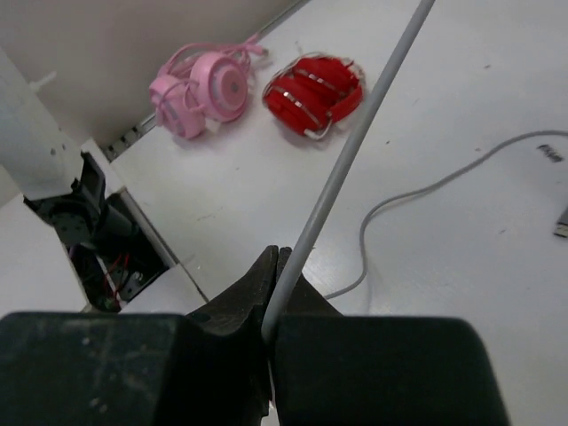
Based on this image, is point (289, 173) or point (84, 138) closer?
point (289, 173)

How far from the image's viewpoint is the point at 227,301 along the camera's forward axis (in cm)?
8.7

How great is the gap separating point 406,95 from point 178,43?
1.512ft

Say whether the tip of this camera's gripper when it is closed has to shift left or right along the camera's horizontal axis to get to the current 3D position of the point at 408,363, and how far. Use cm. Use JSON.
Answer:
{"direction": "right", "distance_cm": 1.6}

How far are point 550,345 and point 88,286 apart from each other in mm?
539

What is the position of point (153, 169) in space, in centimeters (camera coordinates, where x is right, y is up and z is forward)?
(-23.1, 6.7, 57.8)

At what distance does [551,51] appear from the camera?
1.492ft

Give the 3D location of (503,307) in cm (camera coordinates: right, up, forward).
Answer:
(19.4, -8.9, 31.5)

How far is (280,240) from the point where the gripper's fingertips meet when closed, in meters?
0.281

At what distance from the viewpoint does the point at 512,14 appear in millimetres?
514

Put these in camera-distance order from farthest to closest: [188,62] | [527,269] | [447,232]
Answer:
[188,62], [447,232], [527,269]

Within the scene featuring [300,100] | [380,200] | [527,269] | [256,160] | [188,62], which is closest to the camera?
[527,269]

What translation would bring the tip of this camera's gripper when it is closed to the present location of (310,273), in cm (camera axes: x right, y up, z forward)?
(2.7, -5.2, 24.5)

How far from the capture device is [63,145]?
1.201ft

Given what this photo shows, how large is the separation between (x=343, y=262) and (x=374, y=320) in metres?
0.361

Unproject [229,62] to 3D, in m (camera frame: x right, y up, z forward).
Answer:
(-0.095, 0.225, 0.529)

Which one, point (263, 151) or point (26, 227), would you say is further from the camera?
point (26, 227)

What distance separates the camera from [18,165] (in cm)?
33.1

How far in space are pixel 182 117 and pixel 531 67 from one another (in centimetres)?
48.5

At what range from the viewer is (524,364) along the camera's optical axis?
0.948 ft

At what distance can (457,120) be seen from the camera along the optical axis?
44.2cm

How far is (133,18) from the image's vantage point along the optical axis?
2.019 ft

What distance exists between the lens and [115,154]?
67.0cm

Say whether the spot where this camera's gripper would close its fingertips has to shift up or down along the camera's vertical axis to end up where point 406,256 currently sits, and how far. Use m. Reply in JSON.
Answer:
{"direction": "down", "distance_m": 0.029}

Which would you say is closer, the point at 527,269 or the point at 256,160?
the point at 527,269

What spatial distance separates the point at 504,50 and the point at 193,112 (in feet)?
1.482

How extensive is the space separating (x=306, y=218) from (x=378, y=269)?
0.362 feet
